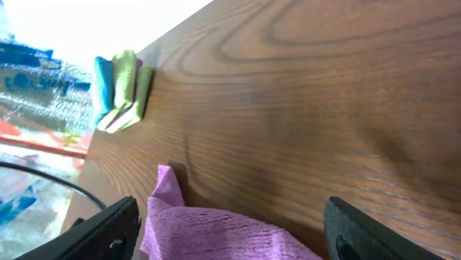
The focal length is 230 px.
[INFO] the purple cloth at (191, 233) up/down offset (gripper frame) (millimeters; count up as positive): -92
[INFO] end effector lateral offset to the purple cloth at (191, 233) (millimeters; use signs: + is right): -32
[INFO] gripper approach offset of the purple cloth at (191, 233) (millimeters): 71
